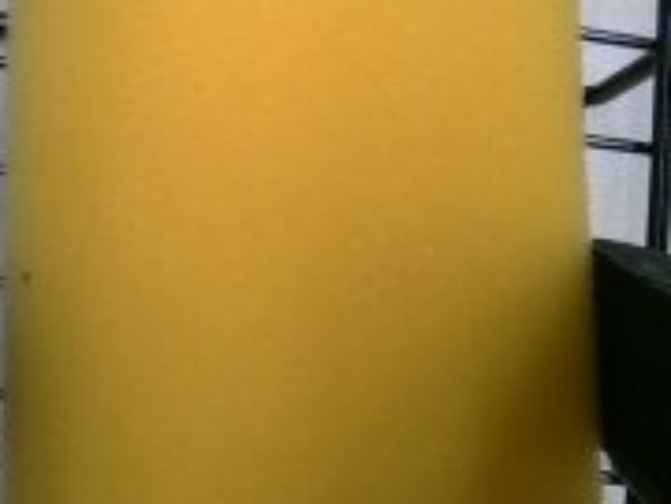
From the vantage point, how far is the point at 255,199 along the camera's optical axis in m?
0.10

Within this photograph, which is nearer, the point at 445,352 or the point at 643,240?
the point at 445,352

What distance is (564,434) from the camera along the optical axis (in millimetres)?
87

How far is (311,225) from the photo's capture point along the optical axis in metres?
0.10

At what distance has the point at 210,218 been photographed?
9.4cm

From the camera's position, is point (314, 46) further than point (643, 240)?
No

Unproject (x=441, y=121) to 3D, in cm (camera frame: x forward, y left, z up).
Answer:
(9.9, -1.2, 1.6)

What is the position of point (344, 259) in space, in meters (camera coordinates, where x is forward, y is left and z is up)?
(0.096, -0.001, -0.001)

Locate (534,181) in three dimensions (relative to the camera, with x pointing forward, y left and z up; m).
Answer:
(0.101, -0.023, 0.008)

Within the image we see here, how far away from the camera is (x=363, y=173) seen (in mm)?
97

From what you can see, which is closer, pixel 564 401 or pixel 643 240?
pixel 564 401

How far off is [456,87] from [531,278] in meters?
0.02

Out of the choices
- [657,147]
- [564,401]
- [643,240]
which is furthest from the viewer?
[643,240]

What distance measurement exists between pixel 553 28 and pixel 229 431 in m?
0.06

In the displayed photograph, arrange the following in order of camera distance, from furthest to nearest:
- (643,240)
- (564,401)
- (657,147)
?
1. (643,240)
2. (657,147)
3. (564,401)

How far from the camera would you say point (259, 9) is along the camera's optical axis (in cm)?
9.7

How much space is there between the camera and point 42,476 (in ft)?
0.30

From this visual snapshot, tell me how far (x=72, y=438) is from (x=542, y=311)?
55mm

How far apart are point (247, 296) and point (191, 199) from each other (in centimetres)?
1.3

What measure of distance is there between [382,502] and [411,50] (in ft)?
0.17

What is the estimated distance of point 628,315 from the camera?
8.9 cm

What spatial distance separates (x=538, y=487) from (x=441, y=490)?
0.036 feet

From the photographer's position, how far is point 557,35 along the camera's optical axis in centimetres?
10.2
